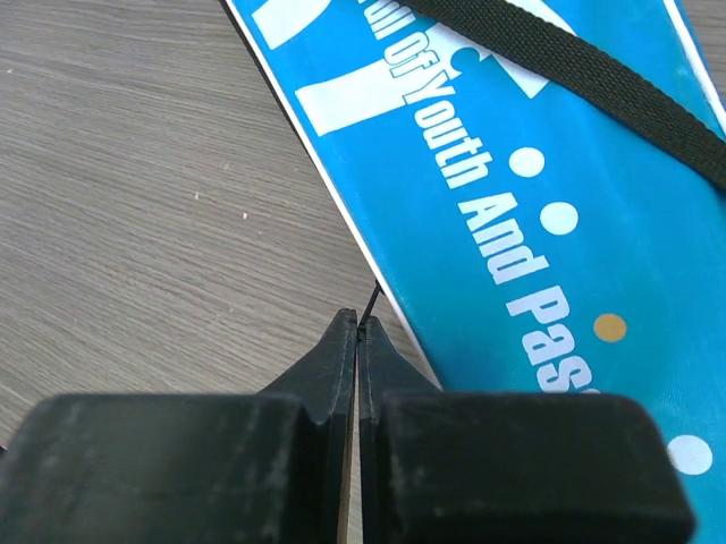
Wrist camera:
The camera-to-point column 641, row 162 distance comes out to 15.3 cm.
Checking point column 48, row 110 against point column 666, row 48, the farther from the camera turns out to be point column 48, row 110.
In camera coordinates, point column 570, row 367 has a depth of 14.6 cm.
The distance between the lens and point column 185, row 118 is 25.8 cm.
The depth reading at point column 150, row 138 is 26.3 cm.
